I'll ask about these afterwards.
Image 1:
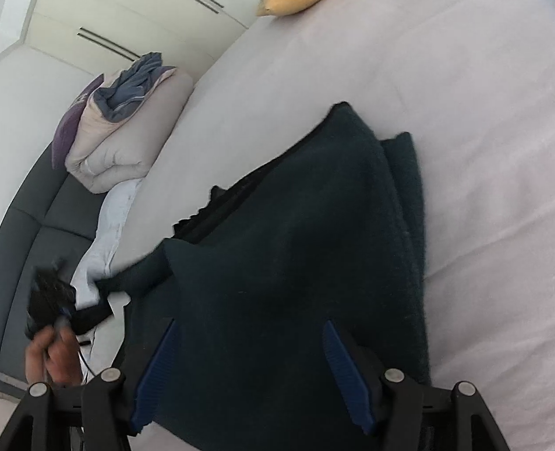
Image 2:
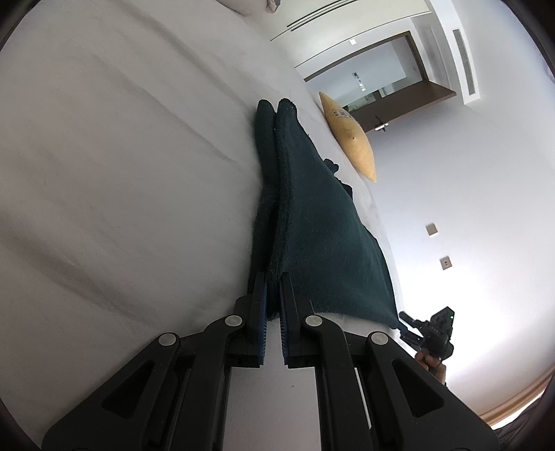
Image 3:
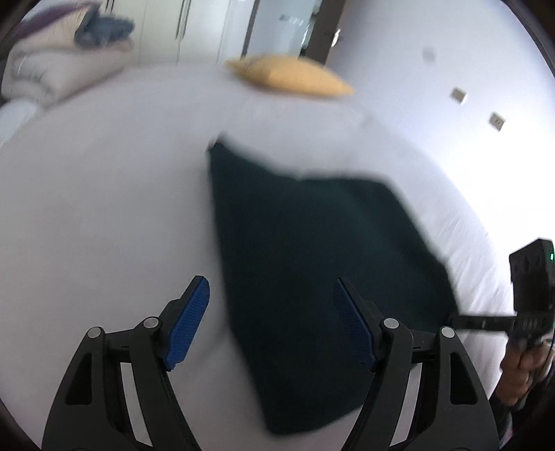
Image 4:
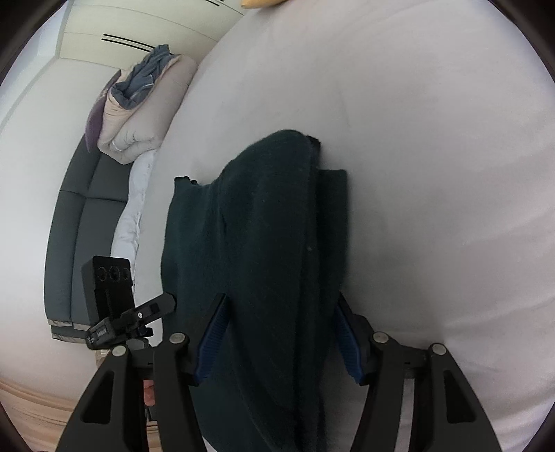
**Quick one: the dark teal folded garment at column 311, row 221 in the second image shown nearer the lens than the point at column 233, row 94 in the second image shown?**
yes

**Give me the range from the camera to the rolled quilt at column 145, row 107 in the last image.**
30.4 inches

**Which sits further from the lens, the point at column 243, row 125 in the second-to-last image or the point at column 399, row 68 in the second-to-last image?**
the point at column 399, row 68 in the second-to-last image

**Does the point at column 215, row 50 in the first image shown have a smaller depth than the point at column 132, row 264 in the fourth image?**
no

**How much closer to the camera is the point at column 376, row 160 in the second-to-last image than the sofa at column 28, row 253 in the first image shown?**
21.7 inches

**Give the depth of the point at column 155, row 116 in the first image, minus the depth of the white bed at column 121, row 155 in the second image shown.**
39.3 inches

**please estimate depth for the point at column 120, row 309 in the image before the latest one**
5.7 inches

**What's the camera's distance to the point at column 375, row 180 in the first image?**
6.1 inches

